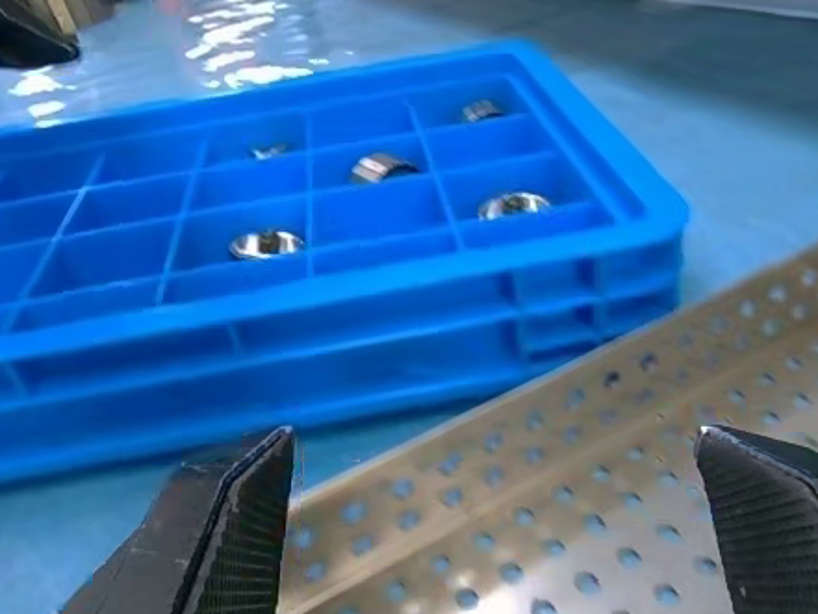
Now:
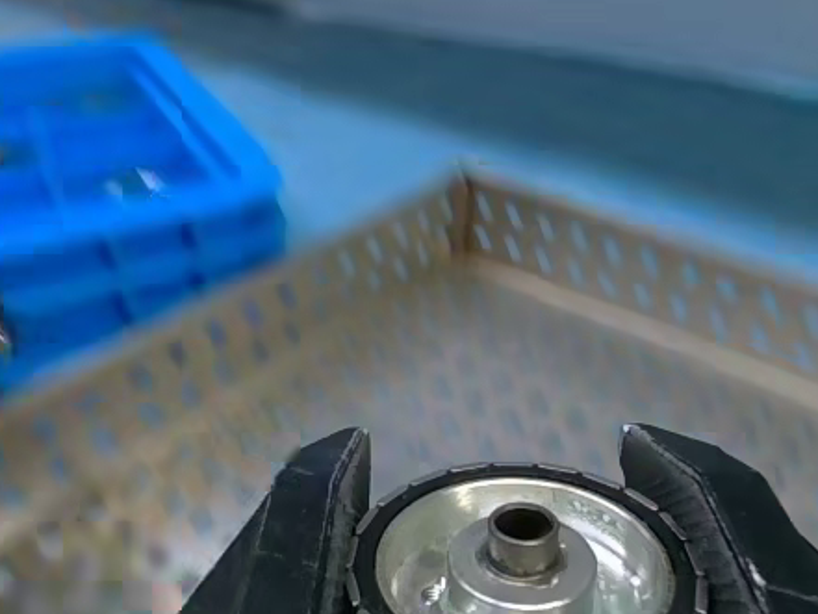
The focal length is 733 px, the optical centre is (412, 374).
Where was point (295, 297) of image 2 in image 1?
[689, 345]
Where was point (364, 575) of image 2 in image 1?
on the gripper
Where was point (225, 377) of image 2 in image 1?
[607, 421]
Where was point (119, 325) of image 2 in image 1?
[507, 354]
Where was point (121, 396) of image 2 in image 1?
[514, 434]
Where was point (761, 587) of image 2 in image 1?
on the gripper
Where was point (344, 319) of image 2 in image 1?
[730, 369]
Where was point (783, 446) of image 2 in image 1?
out of view
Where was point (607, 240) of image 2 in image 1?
out of view
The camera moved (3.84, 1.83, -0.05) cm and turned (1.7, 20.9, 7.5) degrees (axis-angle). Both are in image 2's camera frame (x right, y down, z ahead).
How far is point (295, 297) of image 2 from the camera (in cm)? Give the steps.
Match in image 1: (689, 345)
Lens distortion: small
Without the rotation = (689, 345) rotated by (-1.7, -20.9, -7.5) degrees = (406, 351)
Parallax in x = 406 - 295 = 111 px
Pixels from centre = 406 - 412 = -6 px
Depth = (focal length * move right - pixels from centre * move ahead) / parallax = (733 * 3.84 - (-6) * (-0.05)) / 111 = (2814.72 - 0.3) / 111 = 2814.42 / 111 = 25.4 cm
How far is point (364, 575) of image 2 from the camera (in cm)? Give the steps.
Match in image 1: it moves with the camera, so can't triangulate
Depth: about 7.2 cm
